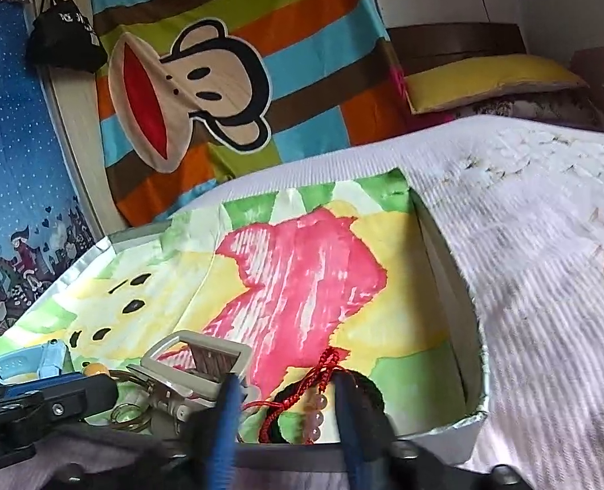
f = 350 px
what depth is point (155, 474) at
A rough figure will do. The camera is 59mm from point (155, 474).
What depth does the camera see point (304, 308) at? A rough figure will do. About 230mm.
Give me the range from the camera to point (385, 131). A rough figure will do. Looks like 1231mm.
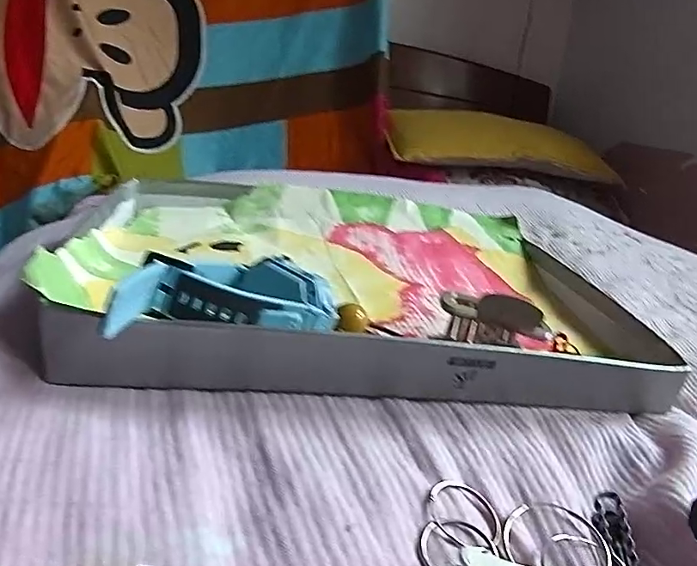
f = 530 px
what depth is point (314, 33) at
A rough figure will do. The camera is 1476mm from point (314, 33).
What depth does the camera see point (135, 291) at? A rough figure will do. About 169mm.
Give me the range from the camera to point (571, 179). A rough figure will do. Looks like 1373mm.
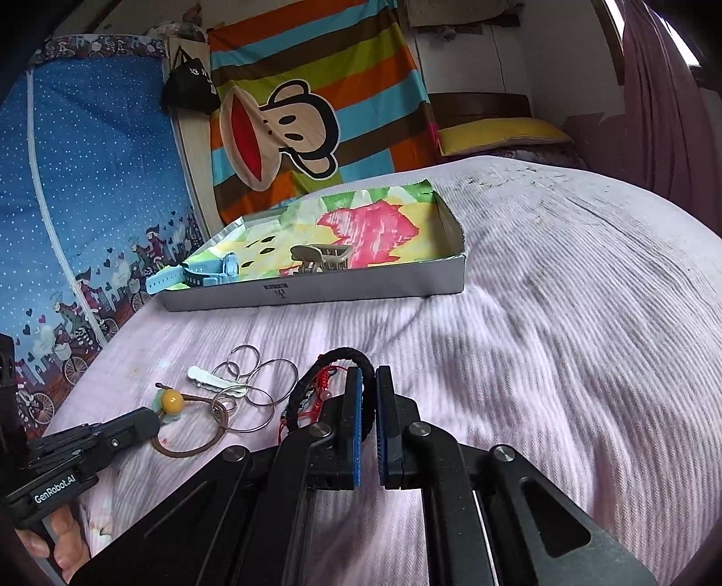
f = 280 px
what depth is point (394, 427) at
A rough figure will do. The camera is 80mm from point (394, 427).
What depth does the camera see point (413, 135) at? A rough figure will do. About 1244mm.
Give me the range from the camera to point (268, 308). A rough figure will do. Looks like 258mm.
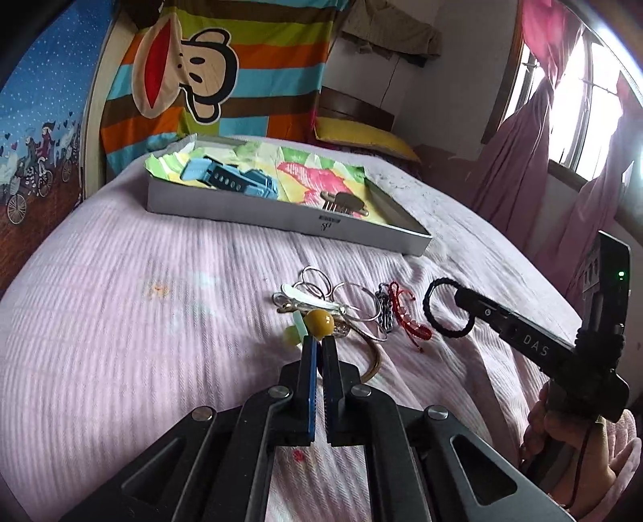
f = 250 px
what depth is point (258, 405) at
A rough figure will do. The camera is 69mm from point (258, 405).
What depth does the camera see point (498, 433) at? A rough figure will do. About 118mm.
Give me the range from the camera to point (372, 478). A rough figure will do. Looks like 46mm.
